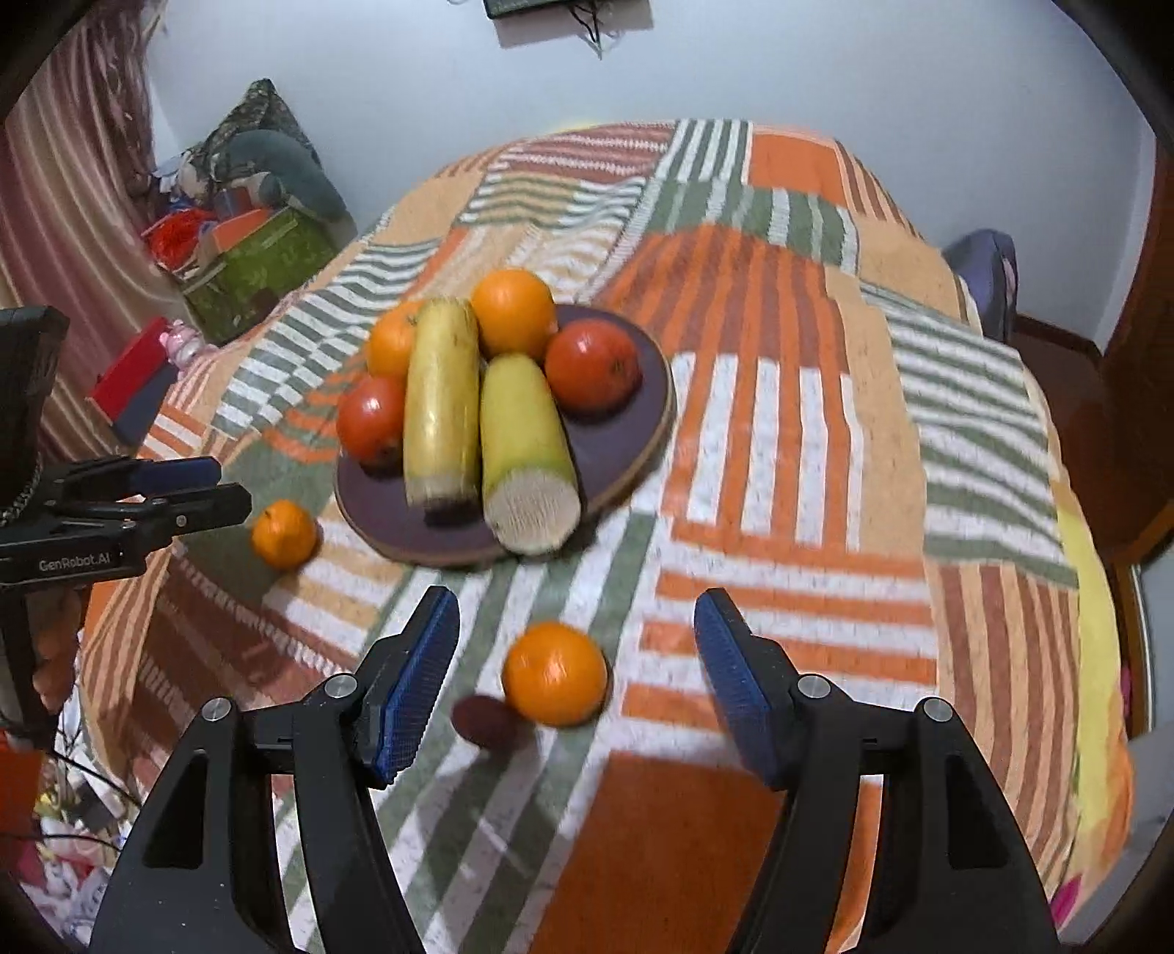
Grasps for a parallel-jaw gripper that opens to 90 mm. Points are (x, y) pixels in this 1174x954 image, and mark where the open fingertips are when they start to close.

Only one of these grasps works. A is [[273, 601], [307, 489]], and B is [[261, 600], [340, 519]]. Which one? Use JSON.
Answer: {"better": "A", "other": "slips"}

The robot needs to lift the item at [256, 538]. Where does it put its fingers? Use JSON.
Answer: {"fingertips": [[247, 600], [331, 483]]}

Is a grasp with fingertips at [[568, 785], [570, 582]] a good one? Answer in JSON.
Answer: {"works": true}

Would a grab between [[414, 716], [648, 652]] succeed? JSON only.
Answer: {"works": true}

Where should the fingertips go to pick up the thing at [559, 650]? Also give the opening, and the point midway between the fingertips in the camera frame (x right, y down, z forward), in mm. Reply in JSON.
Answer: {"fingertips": [[530, 613], [569, 759]], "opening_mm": 56, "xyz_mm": [-8, 67, 144]}

